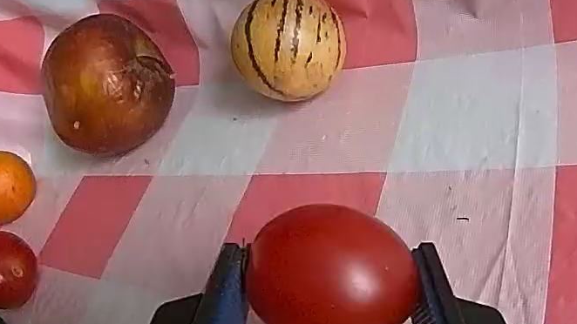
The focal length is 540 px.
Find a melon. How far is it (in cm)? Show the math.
Position in the image: (288, 46)
Endpoints: (229, 46), (345, 46)
Size in pixels = 345 - 229 = 116 px
Physical size ≈ 4.6 cm
Depth = focal length · physical size / size in pixels = 540 · 4.6 / 116 = 21.4 cm
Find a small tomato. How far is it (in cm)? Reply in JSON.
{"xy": [3, 270], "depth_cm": 20.0}
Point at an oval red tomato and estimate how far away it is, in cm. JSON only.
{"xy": [331, 277], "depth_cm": 9.9}
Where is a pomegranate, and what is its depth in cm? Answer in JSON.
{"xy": [106, 95], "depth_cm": 22.4}
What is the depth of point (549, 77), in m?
0.18
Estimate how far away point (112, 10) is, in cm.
26.8
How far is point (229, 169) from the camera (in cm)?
21.8
